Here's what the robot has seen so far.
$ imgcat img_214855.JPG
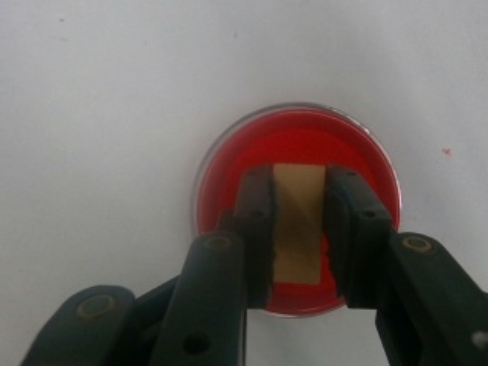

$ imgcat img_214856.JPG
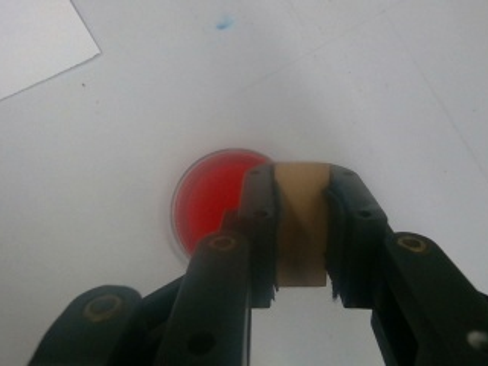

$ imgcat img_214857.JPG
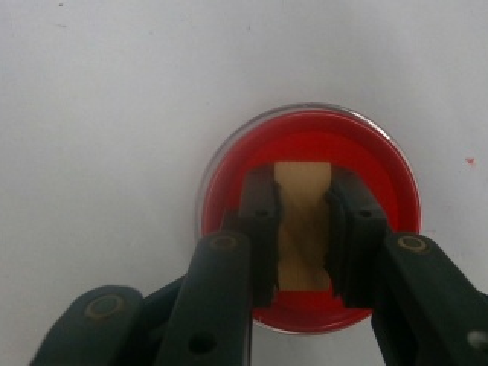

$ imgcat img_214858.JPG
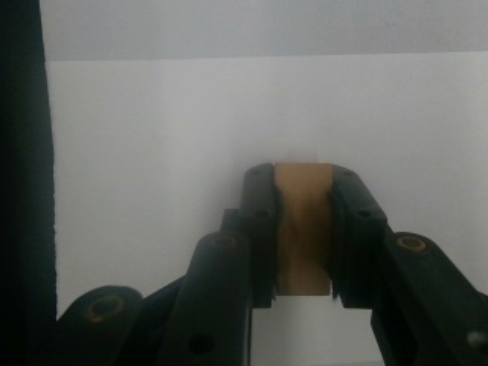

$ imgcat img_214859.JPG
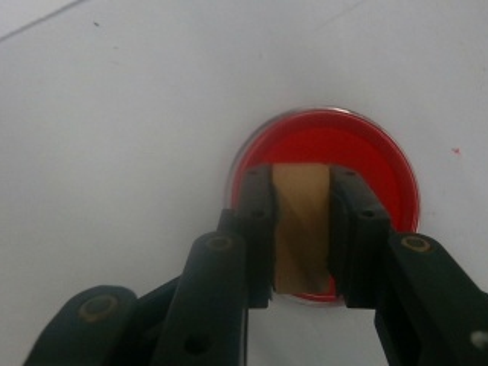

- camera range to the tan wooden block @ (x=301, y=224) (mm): 95
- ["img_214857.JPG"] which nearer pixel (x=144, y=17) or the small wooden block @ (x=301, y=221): small wooden block @ (x=301, y=221)
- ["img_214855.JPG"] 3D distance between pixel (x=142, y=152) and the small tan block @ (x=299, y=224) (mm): 69
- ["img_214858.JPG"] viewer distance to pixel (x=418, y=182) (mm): 106
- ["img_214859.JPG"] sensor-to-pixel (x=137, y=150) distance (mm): 144
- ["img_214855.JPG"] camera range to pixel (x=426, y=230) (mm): 140
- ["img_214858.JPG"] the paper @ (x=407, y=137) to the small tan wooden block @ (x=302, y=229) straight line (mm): 52
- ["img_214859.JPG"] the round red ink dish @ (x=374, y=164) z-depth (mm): 135
